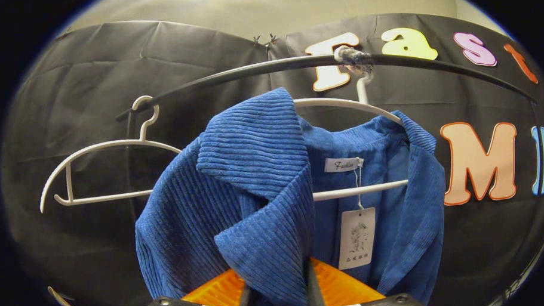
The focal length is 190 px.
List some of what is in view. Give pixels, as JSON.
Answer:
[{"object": "empty hanger", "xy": [104, 145]}]

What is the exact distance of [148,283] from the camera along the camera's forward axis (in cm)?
9.6

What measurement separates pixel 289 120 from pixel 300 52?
0.983 meters

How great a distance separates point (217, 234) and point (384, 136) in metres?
0.214

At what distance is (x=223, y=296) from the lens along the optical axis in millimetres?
70

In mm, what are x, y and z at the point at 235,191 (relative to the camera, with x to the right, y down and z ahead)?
(-22, 26, 109)

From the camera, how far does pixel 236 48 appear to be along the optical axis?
0.900 m

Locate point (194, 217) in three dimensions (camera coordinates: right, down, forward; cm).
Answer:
(-5.0, 4.5, 10.7)

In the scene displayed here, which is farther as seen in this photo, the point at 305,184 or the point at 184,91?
the point at 184,91

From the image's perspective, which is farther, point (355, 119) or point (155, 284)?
point (355, 119)

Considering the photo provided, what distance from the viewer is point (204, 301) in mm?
63

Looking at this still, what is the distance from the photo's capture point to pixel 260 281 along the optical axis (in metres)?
0.082

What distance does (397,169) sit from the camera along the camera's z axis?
0.652 ft

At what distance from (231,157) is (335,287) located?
10.2 centimetres

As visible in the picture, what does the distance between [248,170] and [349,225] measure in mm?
144

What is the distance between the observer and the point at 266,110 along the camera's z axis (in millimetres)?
126

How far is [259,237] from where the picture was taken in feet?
0.298

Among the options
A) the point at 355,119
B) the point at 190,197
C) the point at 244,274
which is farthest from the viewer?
the point at 355,119
